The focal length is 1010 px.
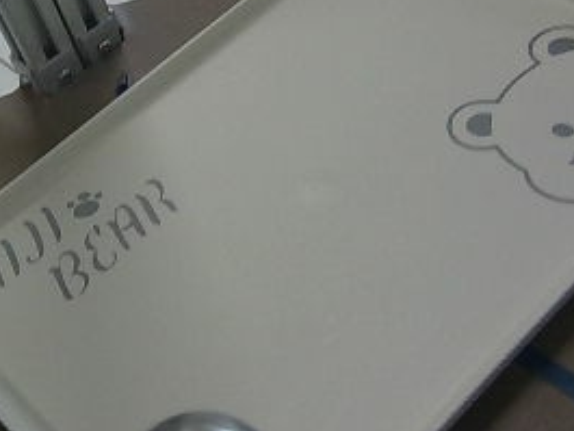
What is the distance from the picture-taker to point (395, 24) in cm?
58.4

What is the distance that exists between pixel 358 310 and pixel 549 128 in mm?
136

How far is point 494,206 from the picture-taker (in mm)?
486

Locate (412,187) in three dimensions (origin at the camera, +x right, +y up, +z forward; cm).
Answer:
(6.0, 1.4, 50.4)

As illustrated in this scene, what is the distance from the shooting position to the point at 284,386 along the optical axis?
1.463ft

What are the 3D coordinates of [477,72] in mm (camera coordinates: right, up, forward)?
(99, 76, 546)

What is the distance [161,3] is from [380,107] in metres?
0.18

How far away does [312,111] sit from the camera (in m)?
0.55

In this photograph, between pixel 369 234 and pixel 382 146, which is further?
pixel 382 146

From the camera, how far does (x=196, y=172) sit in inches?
21.19

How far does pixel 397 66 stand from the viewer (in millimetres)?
561

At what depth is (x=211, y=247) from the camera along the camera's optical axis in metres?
0.50

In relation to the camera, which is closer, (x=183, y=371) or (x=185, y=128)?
(x=183, y=371)

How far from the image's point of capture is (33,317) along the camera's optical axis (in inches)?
19.58

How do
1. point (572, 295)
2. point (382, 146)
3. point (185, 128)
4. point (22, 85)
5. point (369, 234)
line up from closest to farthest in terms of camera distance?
1. point (572, 295)
2. point (369, 234)
3. point (382, 146)
4. point (185, 128)
5. point (22, 85)

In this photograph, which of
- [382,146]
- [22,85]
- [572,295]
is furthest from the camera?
[22,85]

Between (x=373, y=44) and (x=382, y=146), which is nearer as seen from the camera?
(x=382, y=146)

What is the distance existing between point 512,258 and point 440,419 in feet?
0.29

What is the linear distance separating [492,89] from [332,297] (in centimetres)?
14.8

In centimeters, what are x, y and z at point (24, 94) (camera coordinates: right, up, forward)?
(-16.2, 7.5, 61.1)

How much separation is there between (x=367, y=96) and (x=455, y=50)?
5.5 cm

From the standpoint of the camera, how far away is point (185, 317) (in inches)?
18.88

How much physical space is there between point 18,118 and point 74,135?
59 millimetres
